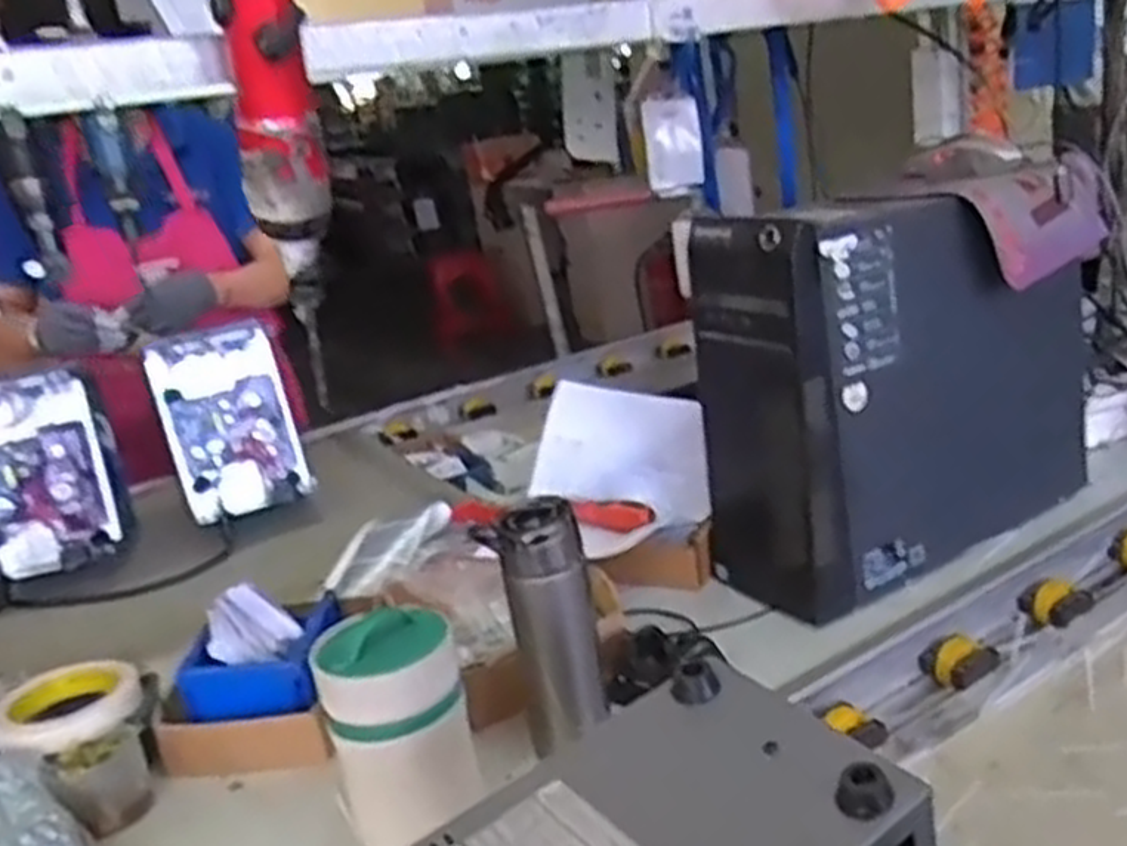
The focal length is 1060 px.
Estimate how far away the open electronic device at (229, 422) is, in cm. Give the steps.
Opposite edges: (197, 330), (255, 513)
Physical span ≈ 25.7 cm
Apparent span = √((255 - 197)² + (513 - 330)²) = 192 px
Depth = focal length · physical span / apparent span = 1060 · 25.7 / 192 = 141.9 cm
